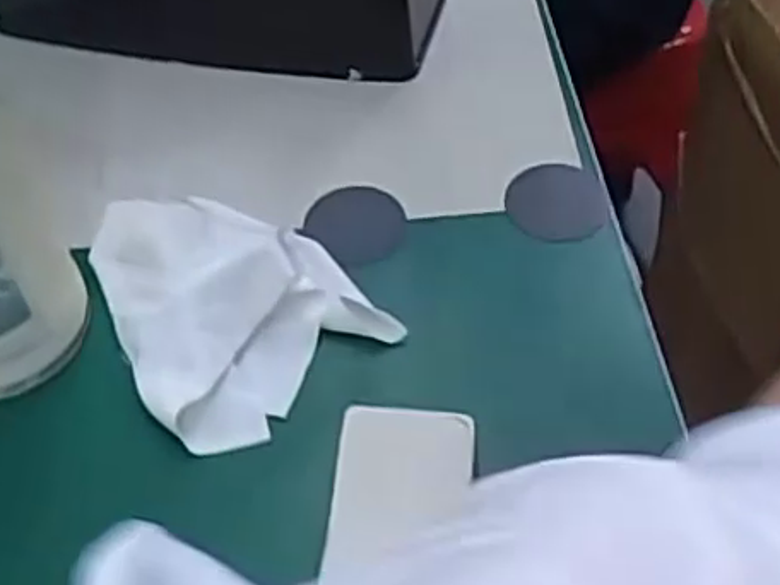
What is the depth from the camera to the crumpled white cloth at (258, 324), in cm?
35.2
